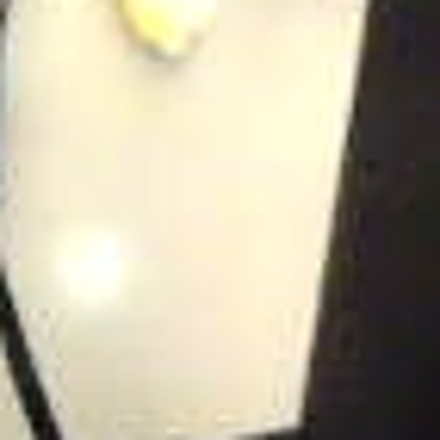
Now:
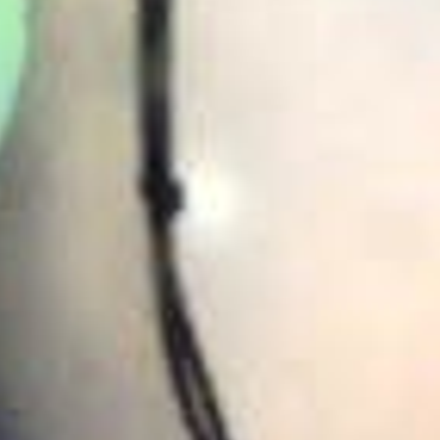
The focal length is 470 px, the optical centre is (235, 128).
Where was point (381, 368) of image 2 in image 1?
[111, 137]
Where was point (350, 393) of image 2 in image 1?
[93, 148]
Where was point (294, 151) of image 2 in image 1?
[66, 5]
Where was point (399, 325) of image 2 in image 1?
[121, 112]
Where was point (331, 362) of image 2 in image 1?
[81, 121]
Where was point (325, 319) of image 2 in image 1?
[77, 93]
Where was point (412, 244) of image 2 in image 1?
[125, 66]
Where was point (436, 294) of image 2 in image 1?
[143, 100]
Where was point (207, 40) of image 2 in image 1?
out of view
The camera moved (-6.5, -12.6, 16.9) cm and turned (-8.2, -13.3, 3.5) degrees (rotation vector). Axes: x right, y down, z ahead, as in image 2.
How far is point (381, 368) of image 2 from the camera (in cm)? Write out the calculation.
Match in image 1: (111, 137)
Lens distortion: too large to triangulate
Depth ≈ 15.7 cm
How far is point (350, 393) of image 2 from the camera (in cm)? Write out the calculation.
Match in image 1: (93, 148)
Lens distortion: too large to triangulate
Depth ≈ 15.4 cm
